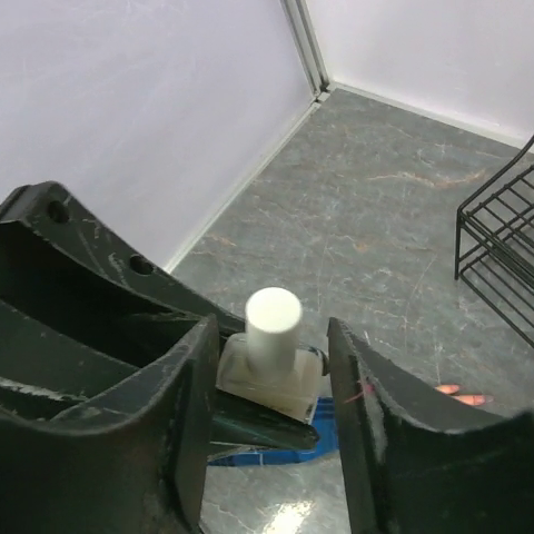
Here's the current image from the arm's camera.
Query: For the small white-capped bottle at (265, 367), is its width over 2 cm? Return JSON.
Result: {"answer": true}
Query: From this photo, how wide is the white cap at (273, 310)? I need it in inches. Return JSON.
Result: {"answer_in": 0.6}
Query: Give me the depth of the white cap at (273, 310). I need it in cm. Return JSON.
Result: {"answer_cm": 12.1}
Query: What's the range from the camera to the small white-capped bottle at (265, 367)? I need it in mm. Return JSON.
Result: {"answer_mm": 136}
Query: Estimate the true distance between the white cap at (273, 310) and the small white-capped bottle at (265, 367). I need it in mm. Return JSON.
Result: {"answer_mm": 24}
